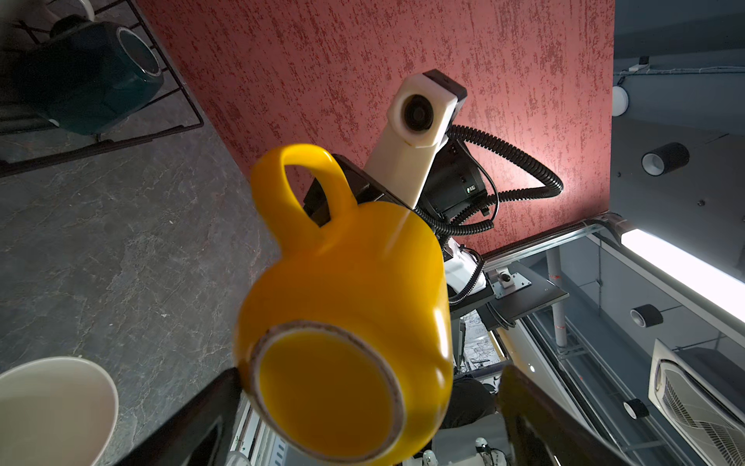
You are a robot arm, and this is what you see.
distance from fingertips to the yellow mug at pixel 345,350 in cm? Roughly is fine.
=> 3 centimetres.
What's the end-effector-frame vertical offset between the gripper's line and the dark mug at pixel 89,76 in cm? Roughly is fine.
=> Up: 10 centimetres.
Does the dark mug at pixel 89,76 lie on the left-hand or right-hand side of the gripper?
=> Left.
remaining end effector advance to the dark mug at pixel 89,76 in cm? Roughly is fine.
=> 25 centimetres.
